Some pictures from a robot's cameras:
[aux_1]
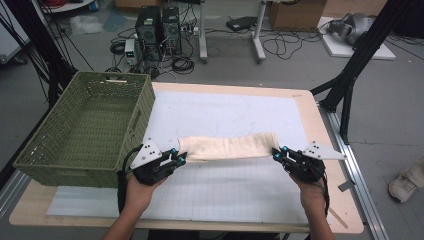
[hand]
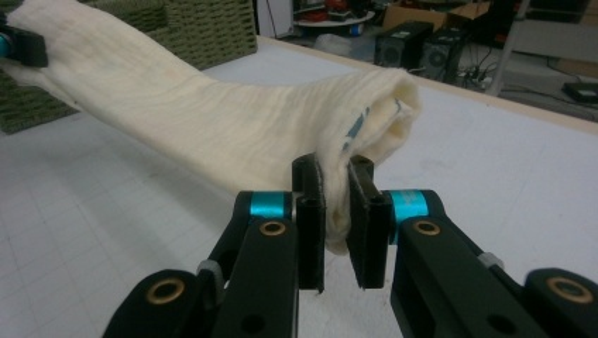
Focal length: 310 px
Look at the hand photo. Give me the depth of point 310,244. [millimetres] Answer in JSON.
{"estimate_mm": 76}

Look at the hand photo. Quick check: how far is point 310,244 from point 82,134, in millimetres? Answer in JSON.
{"estimate_mm": 382}

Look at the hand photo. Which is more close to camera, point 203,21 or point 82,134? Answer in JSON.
{"estimate": "point 82,134"}

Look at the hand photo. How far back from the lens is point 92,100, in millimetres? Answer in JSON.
{"estimate_mm": 211}

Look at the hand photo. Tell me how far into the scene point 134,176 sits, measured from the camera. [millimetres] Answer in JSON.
{"estimate_mm": 290}

